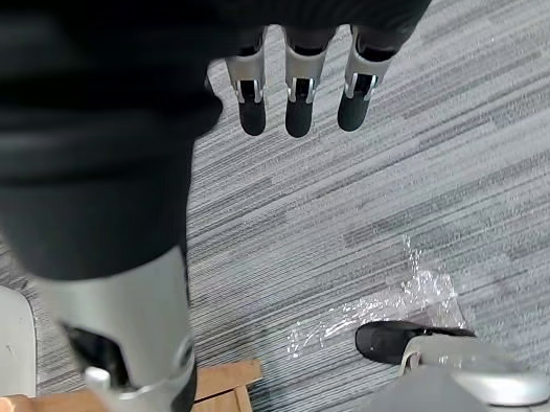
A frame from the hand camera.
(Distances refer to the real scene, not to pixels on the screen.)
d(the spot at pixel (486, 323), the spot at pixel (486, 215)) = 19.1 cm
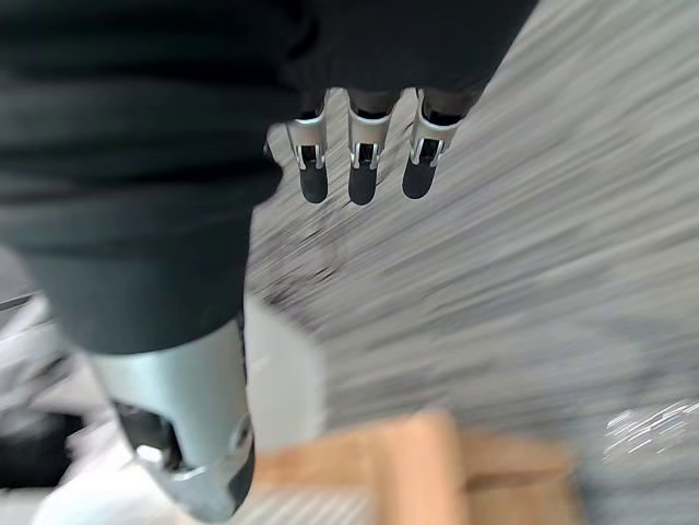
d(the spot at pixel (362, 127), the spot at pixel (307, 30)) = 10.4 cm
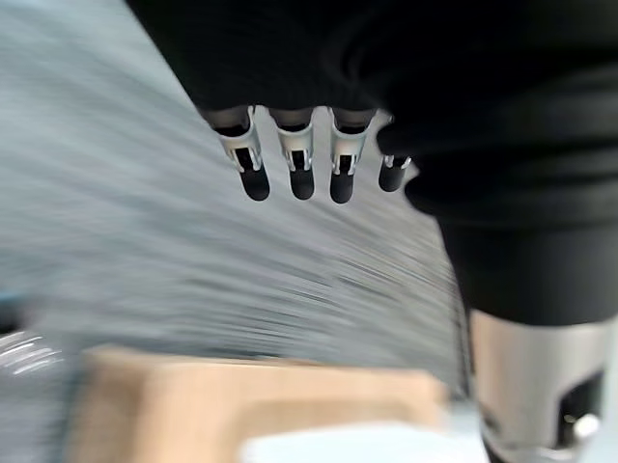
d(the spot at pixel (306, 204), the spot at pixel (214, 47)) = 62.6 cm
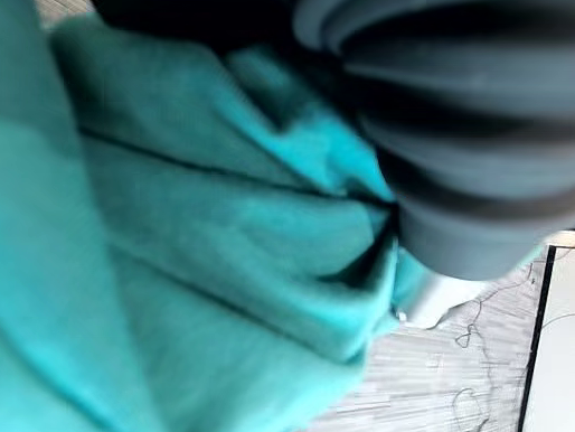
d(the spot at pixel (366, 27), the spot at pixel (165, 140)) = 4.3 cm
